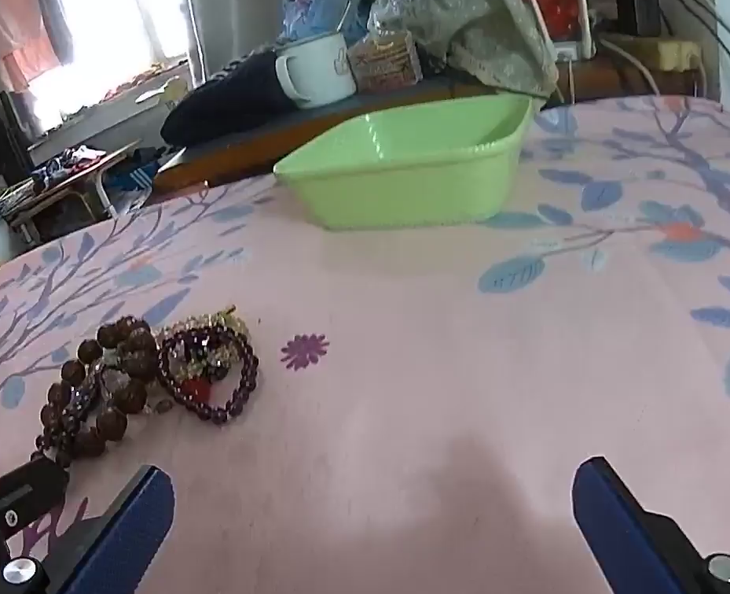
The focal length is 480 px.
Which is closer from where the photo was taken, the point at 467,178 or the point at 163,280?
the point at 467,178

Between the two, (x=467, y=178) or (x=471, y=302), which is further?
(x=467, y=178)

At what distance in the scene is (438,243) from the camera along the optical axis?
289 millimetres

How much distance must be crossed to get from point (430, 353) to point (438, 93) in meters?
0.379

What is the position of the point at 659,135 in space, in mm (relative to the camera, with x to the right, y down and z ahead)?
(268, -153, 366)

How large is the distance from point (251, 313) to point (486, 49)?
0.394 metres

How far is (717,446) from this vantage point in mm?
129

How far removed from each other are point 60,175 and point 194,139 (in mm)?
1372

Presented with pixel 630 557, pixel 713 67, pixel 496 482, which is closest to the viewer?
pixel 630 557

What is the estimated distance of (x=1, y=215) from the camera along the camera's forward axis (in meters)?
1.529

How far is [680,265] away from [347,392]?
179 mm

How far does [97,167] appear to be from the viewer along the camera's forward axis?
154.4 cm

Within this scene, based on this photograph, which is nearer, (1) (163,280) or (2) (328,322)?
(2) (328,322)

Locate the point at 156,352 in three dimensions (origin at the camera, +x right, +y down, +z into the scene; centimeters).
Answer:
(-11.0, 2.8, 23.8)

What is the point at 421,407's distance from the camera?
18.6 centimetres

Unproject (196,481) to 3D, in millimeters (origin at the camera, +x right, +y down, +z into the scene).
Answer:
(-71, 76, 182)

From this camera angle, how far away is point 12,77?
132.1 centimetres

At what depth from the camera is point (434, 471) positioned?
15.9 centimetres

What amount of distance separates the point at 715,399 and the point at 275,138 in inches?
19.78

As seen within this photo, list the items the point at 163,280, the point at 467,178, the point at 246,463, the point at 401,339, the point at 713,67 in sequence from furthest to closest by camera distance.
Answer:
the point at 713,67, the point at 163,280, the point at 467,178, the point at 401,339, the point at 246,463

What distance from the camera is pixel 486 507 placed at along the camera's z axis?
0.142 metres

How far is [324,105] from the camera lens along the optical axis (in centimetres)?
55.7

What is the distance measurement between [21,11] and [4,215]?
81.9 centimetres
